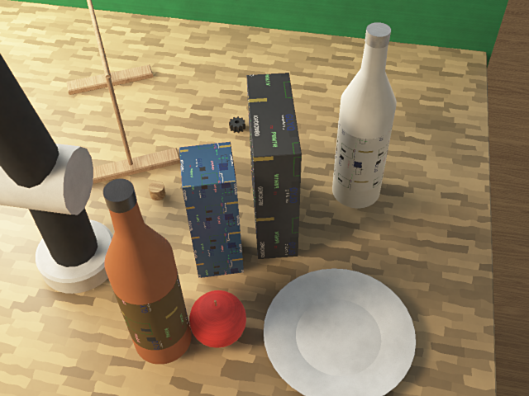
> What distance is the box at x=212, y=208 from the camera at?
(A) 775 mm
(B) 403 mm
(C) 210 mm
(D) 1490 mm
(A)
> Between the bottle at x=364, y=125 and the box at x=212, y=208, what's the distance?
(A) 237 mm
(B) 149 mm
(A)
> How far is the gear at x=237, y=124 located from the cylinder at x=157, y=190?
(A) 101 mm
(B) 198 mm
(B)
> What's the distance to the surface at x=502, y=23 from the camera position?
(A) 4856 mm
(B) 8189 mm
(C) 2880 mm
(C)
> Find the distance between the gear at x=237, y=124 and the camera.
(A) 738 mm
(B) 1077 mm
(B)
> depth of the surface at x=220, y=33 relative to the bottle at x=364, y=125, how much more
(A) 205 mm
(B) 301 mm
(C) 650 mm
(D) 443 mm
(D)
